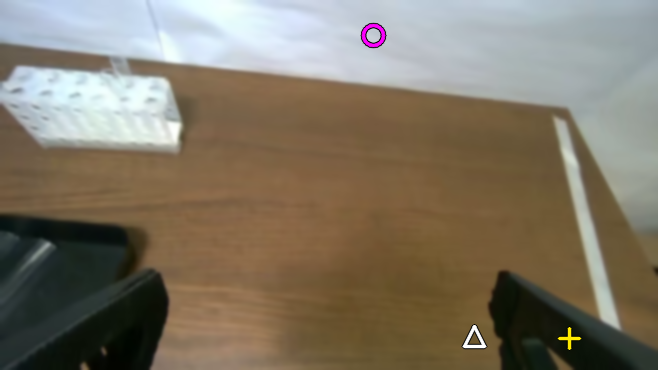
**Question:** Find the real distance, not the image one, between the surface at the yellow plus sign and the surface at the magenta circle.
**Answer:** That's roughly 54.3 centimetres.

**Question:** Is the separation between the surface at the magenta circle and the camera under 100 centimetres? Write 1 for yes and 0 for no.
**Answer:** 1

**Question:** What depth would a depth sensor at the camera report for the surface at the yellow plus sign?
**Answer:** 6.8 centimetres or so.

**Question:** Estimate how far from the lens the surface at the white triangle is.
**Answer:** 40.3 centimetres.

